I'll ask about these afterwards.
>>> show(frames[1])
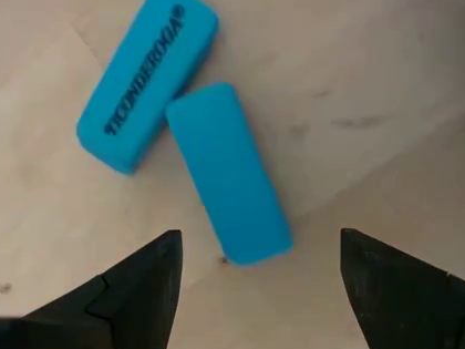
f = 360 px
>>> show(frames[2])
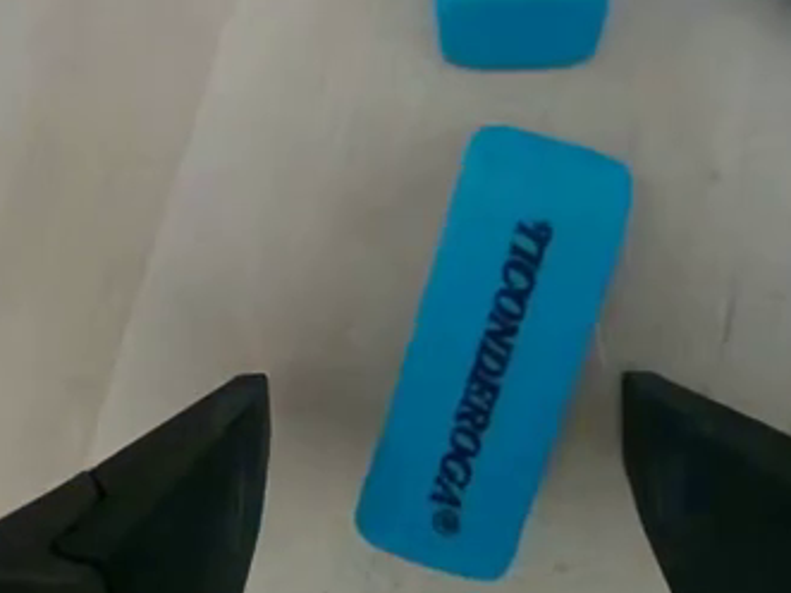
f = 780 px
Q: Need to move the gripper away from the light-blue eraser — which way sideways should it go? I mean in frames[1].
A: Right.
